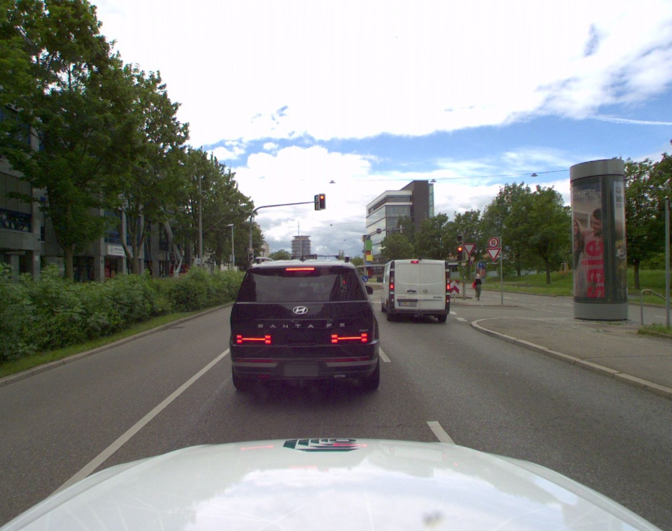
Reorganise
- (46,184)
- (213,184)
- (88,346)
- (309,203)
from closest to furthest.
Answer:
(88,346)
(46,184)
(309,203)
(213,184)

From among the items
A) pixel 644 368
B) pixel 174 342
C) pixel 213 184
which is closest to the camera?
pixel 644 368

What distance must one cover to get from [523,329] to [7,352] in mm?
10897

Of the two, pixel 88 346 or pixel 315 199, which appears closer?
pixel 88 346

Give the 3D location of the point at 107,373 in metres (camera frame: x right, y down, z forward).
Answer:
(-3.80, 1.77, 7.14)

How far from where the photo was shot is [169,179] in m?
26.2

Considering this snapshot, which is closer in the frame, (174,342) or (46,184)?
(174,342)

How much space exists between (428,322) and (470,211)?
50.4 metres

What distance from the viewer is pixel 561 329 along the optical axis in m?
11.4

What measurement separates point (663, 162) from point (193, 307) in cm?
3567

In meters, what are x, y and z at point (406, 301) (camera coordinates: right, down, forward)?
(2.08, 1.07, 13.55)

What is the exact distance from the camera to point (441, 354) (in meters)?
8.12

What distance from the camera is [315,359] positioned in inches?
198

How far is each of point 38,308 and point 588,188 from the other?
15111 mm

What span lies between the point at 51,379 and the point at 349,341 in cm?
507

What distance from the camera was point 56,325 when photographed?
907cm

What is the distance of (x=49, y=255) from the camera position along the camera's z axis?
2940 centimetres

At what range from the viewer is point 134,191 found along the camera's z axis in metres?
25.7

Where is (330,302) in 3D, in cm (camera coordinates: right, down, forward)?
(-8, 41, 500)

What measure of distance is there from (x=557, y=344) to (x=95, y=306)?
10.6m

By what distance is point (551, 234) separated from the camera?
144 ft

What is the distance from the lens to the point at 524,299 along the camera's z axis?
2822 centimetres

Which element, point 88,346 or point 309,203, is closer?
point 88,346
